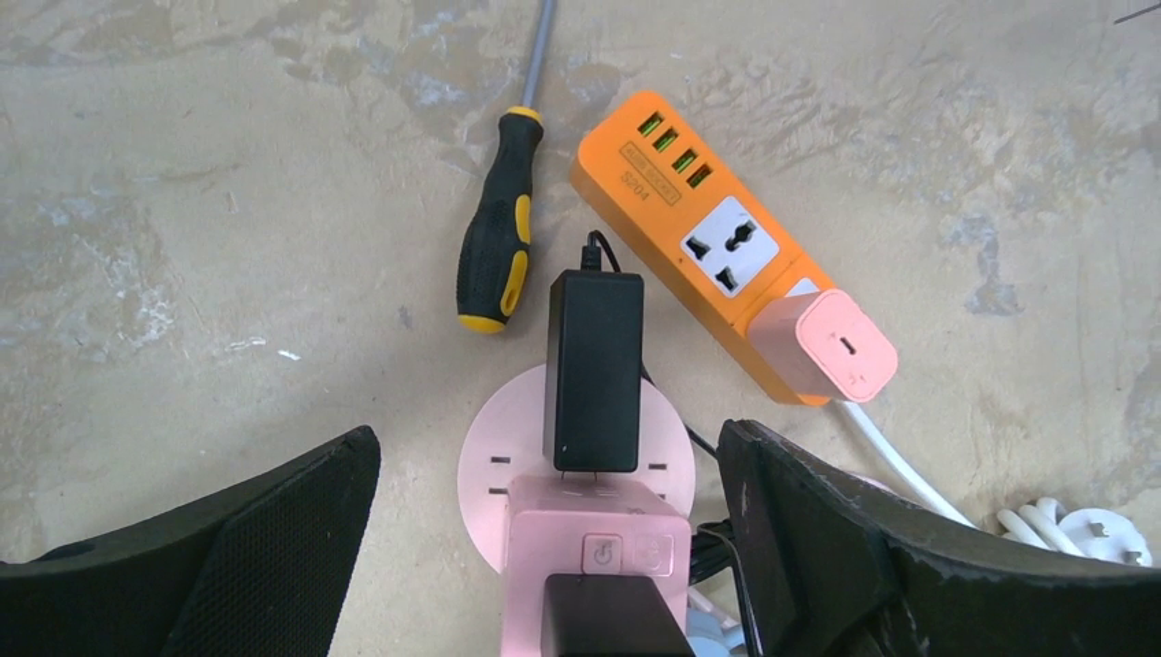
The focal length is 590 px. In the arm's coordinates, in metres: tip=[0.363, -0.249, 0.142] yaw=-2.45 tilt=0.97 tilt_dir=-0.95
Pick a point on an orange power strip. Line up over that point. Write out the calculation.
Orange power strip: at (685, 205)
Going straight down, the gripper lands at: (547, 422)
Gap right in the image ≈ 0.060 m
Gap up in the image ≈ 0.092 m
Image right, in the arm's axes = (cos(yaw), sin(yaw)) = (cos(-2.45), sin(-2.45)) = (-0.770, -0.638)
Image up, in the arm's axes = (-sin(yaw), cos(yaw)) = (0.638, -0.770)
Move = gap right * image right + gap up * image up = 0.060 * (-0.770, -0.638) + 0.092 * (0.638, -0.770) = (0.012, -0.109) m
New position = tip + move = (0.363, -0.249) + (0.012, -0.109) = (0.375, -0.358) m
Length of the move = sqrt(0.012^2 + (-0.109)^2) = 0.110 m
Lined up before moving (within 0.02 m)? 0.110 >= 0.02, so no
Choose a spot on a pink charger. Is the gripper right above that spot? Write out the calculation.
Pink charger: at (824, 345)
Going straight down, the gripper lands at: (547, 422)
Gap right in the image ≈ 0.101 m
Gap up in the image ≈ 0.028 m
Image right, in the arm's axes = (cos(yaw), sin(yaw)) = (cos(-2.45), sin(-2.45)) = (-0.770, -0.638)
Image up, in the arm's axes = (-sin(yaw), cos(yaw)) = (0.638, -0.770)
Move = gap right * image right + gap up * image up = 0.101 * (-0.770, -0.638) + 0.028 * (0.638, -0.770) = (-0.060, -0.086) m
New position = tip + move = (0.363, -0.249) + (-0.060, -0.086) = (0.303, -0.335) m
Length of the move = sqrt((-0.060)^2 + (-0.086)^2) = 0.105 m
Lined up (within 0.02 m)? 0.105 >= 0.02, so no
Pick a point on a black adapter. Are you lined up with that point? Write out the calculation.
Black adapter: at (597, 370)
Going straight down, the gripper lands at: (547, 422)
Gap right in the image ≈ 0.016 m
Gap up in the image ≈ 0.018 m
Image right, in the arm's axes = (cos(yaw), sin(yaw)) = (cos(-2.45), sin(-2.45)) = (-0.770, -0.638)
Image up, in the arm's axes = (-sin(yaw), cos(yaw)) = (0.638, -0.770)
Move = gap right * image right + gap up * image up = 0.016 * (-0.770, -0.638) + 0.018 * (0.638, -0.770) = (-0.001, -0.024) m
New position = tip + move = (0.363, -0.249) + (-0.001, -0.024) = (0.362, -0.273) m
Length of the move = sqrt((-0.001)^2 + (-0.024)^2) = 0.024 m
Lined up (within 0.02 m)? 0.024 >= 0.02, so no
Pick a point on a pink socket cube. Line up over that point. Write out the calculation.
Pink socket cube: at (597, 541)
Going straight down, the gripper lands at: (547, 422)
Gap right in the image ≈ 0.014 m
Gap up in the image ≈ -0.036 m
Image right, in the arm's axes = (cos(yaw), sin(yaw)) = (cos(-2.45), sin(-2.45)) = (-0.770, -0.638)
Image up, in the arm's axes = (-sin(yaw), cos(yaw)) = (0.638, -0.770)
Move = gap right * image right + gap up * image up = 0.014 * (-0.770, -0.638) + (-0.036) * (0.638, -0.770) = (-0.034, 0.019) m
New position = tip + move = (0.363, -0.249) + (-0.034, 0.019) = (0.329, -0.230) m
Length of the move = sqrt((-0.034)^2 + 0.019^2) = 0.039 m
Lined up before moving (within 0.02 m)? 0.039 >= 0.02, so no
